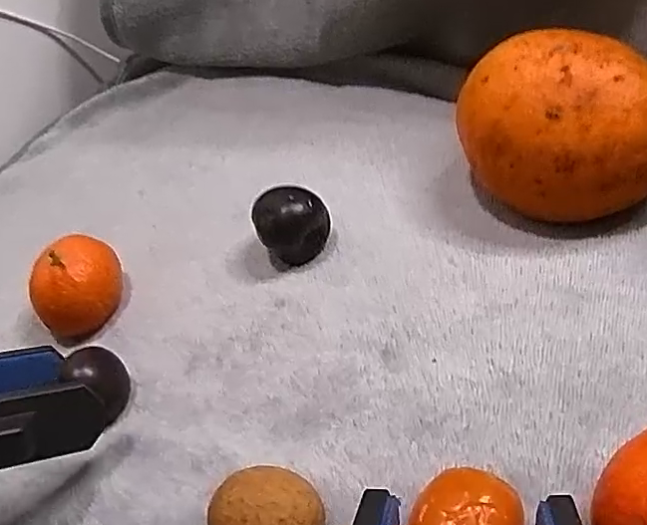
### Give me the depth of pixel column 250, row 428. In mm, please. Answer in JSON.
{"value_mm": 162}

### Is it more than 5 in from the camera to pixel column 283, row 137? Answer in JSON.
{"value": true}

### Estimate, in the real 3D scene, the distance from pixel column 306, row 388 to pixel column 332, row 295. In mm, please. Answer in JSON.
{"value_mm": 35}

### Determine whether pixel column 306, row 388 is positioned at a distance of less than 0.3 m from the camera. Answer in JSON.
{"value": true}

